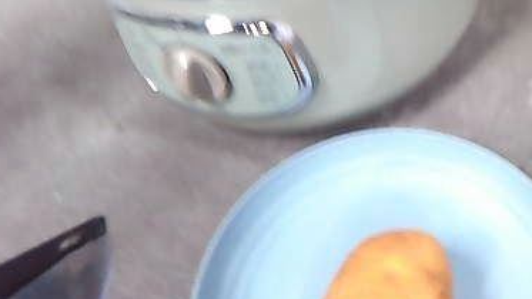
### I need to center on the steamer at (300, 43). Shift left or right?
left

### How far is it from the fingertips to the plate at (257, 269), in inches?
9.3 in

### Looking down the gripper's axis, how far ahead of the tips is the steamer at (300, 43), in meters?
0.211 m

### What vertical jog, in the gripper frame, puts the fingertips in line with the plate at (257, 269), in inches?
down 5.5 in

